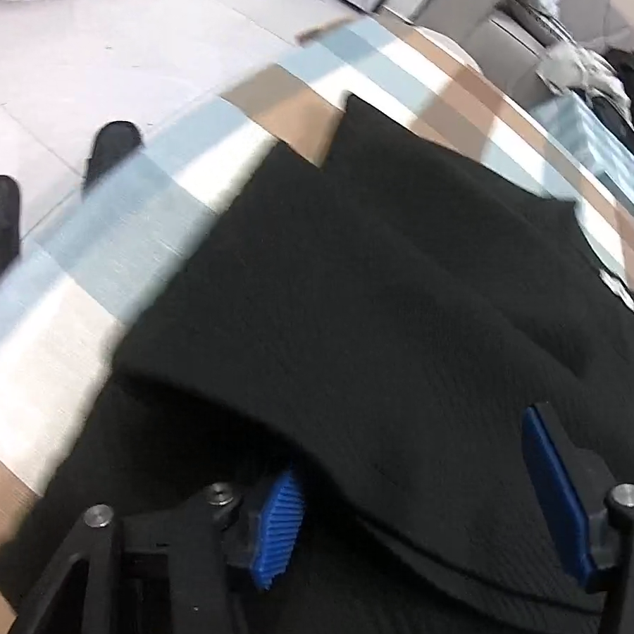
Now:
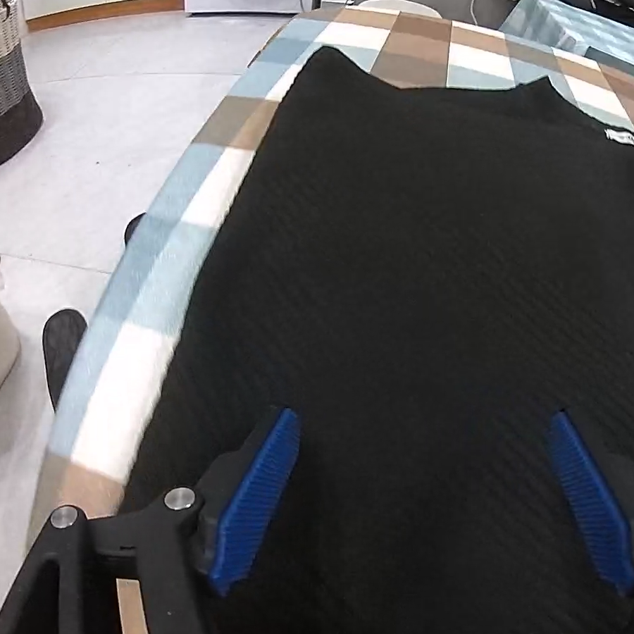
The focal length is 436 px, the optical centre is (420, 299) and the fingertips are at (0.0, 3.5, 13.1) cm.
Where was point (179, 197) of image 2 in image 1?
[183, 150]
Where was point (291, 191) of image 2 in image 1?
[304, 208]
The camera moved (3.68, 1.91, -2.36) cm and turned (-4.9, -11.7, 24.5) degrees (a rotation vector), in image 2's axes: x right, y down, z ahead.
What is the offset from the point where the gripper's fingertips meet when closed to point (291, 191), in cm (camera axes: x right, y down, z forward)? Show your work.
Same point in image 1: (304, 208)
Lens distortion: small
Corrected for the turn = (304, 208) rotated by (4.9, 11.7, -24.5) degrees = (358, 211)
Shift in x = 358 − 291 = 67 px
Pixels from centre = 358 − 420 = -62 px
Depth = (focal length × move right − pixels from centre × move ahead) / shift = (436 × 3.68 − (-62) × (-2.36)) / 67 = (1604.48 − 146.32) / 67 = 1458.16 / 67 = 21.8 cm
Right of the camera ≈ -6.8 cm
Down from the camera ≈ -5.8 cm
From the fingertips = (right, down, depth) − fingertips = (-6.8, -5.8, 21.8) − (0.0, 3.5, 13.1) = (-6.8, -9.3, 8.7) cm
Between the fingers? no
